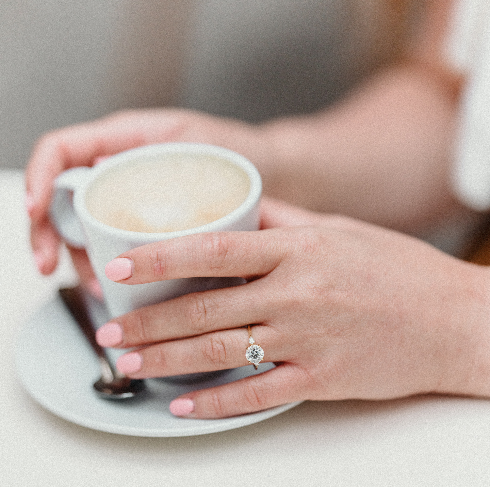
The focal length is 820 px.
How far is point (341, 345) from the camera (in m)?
0.348
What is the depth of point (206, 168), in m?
0.389
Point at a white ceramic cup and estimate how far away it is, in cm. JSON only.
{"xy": [126, 239], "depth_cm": 33.4}
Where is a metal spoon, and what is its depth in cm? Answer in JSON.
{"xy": [108, 373], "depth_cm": 37.3}
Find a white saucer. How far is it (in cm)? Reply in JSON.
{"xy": [76, 374], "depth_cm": 37.7}
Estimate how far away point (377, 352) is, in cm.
35.3
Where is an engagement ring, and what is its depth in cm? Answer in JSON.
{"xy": [253, 351], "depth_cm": 34.3}
